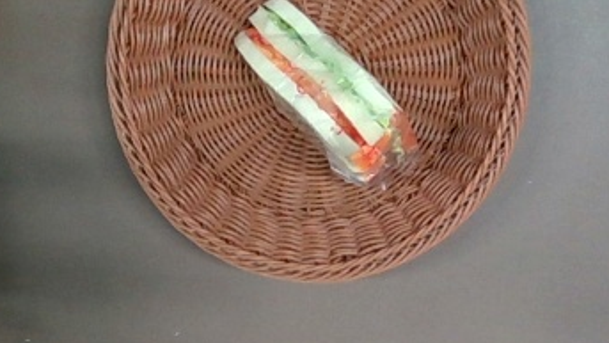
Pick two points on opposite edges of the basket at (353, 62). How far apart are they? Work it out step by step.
True size ≈ 29.2 cm
Opposite edges: (107, 62), (528, 62)
Size in pixels = 528 - 107 = 421 px
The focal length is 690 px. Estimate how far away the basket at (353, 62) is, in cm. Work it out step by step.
Distance from the camera = focal length * true size / size in pixels = 690 * 29.2 / 421 = 47.9 cm
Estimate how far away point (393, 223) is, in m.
0.53
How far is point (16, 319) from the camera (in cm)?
61.0
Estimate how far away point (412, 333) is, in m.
0.59
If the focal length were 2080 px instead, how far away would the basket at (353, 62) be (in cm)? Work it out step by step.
Distance from the camera = focal length * true size / size in pixels = 2080 * 29.2 / 421 = 144.3 cm
